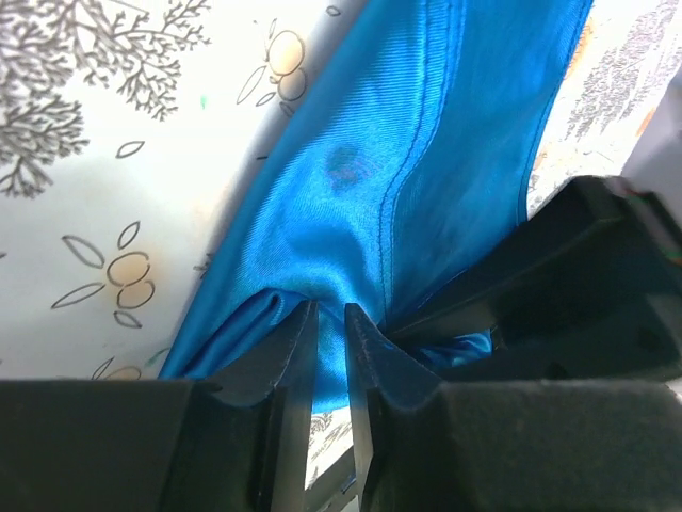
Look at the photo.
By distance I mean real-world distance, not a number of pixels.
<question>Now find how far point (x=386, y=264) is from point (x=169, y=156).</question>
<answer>Close to 10.7cm.</answer>
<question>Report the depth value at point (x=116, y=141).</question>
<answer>About 7.9cm from the camera.</answer>
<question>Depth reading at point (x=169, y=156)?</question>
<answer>Depth: 8.8cm.</answer>
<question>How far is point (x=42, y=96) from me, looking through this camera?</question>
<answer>6.7cm, roughly.</answer>
